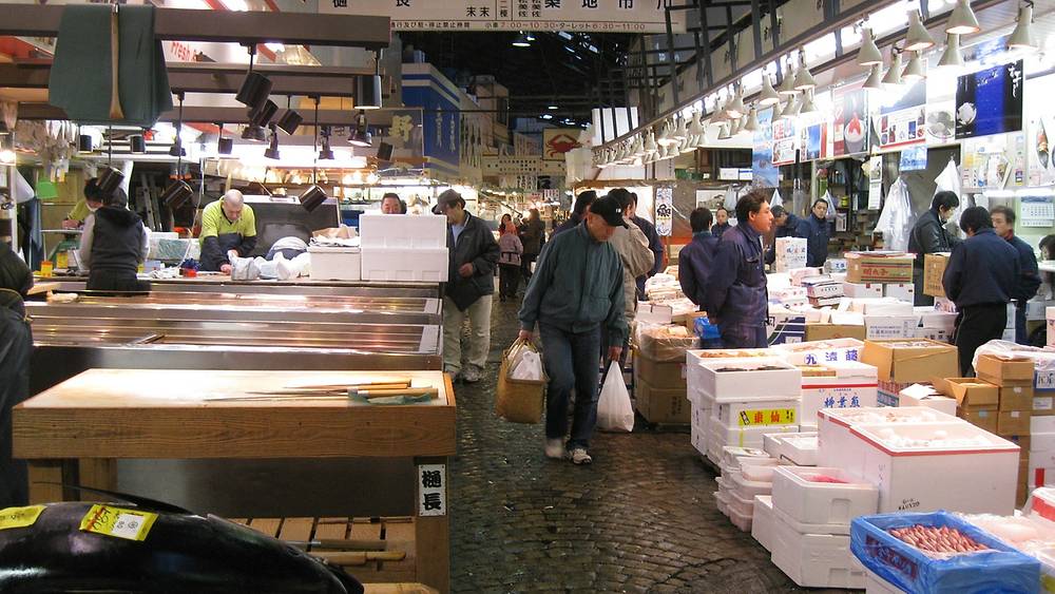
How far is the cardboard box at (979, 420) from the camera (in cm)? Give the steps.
Endpoints: (957, 416), (998, 419)
Actual size ≈ 25.6 cm
Size in the image = √((998 − 957)² + (419 − 416)²) = 41 px
Focal length ≈ 900 px
Depth = focal length × actual size ÷ size in the image = 900 × 25.6 ÷ 41 = 562.0 cm
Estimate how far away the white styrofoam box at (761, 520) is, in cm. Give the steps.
Endpoints: (768, 495), (763, 547)
Actual size ≈ 30.7 cm
Size in the image = √((768 − 763)² + (547 − 495)²) = 52 px
Depth = focal length × actual size ÷ size in the image = 900 × 30.7 ÷ 52 = 531.3 cm
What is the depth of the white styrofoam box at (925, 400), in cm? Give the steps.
Endpoints: (899, 393), (957, 404)
Actual size ≈ 38.0 cm
Size in the image = √((957 − 899)² + (404 − 393)²) = 59 px
Depth = focal length × actual size ÷ size in the image = 900 × 38.0 ÷ 59 = 579.7 cm
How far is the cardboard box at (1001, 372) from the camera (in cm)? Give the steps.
Endpoints: (975, 367), (1034, 374)
Actual size ≈ 37.5 cm
Size in the image = √((1034 − 975)² + (374 − 367)²) = 59 px
Depth = focal length × actual size ÷ size in the image = 900 × 37.5 ÷ 59 = 572.0 cm
